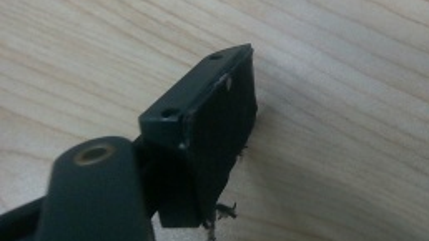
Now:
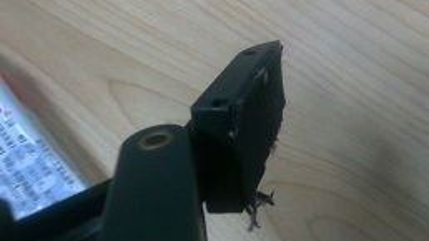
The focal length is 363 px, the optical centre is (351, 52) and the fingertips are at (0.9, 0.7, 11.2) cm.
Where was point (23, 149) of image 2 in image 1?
out of view
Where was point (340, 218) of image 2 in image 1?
out of view
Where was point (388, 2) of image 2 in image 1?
out of view
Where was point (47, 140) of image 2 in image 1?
out of view
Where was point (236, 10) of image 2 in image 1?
[168, 27]
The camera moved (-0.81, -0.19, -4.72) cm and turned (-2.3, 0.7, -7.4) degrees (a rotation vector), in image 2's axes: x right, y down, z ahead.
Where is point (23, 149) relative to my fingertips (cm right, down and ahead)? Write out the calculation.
Match in image 1: out of view, so can't triangulate
Depth by eye ~ 11.8 cm
Right of the camera = (x - centre x) * depth / focal length = (23 - 351) * 11.8 / 363 = -10.7 cm
Down from the camera = (y - centre y) * depth / focal length = (149 - 52) * 11.8 / 363 = 3.2 cm
From the fingertips = (right, down, depth) - fingertips = (-10.7, 3.2, 11.8) - (0.9, 0.7, 11.2) = (-11.6, 2.5, 0.6) cm
Would closing now pinch that exact spot? no
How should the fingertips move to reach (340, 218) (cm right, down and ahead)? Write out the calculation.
Match in image 1: out of view, so can't triangulate
Depth by eye ~ 13.0 cm
Right of the camera = (x - centre x) * depth / focal length = (340 - 351) * 13.0 / 363 = -0.4 cm
Down from the camera = (y - centre y) * depth / focal length = (218 - 52) * 13.0 / 363 = 5.9 cm
From the fingertips = (right, down, depth) - fingertips = (-0.4, 5.9, 13.0) - (0.9, 0.7, 11.2) = (-1.3, 5.2, 1.8) cm
Would closing now pinch that exact spot? no
